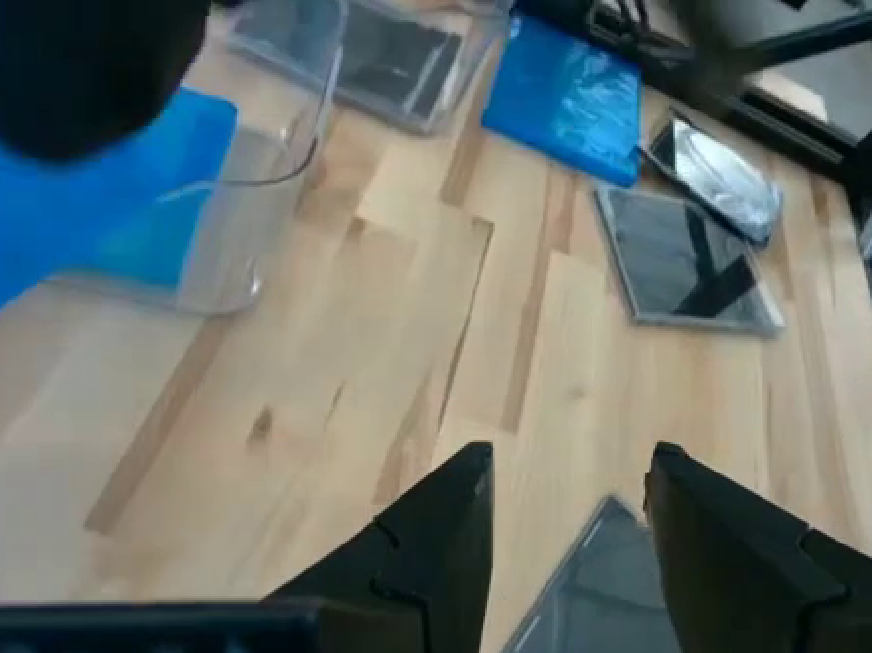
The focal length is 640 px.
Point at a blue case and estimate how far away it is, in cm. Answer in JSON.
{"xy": [565, 97], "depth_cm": 55.5}
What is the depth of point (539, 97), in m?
0.540
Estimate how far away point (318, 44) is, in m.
0.470
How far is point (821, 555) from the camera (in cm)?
6.9
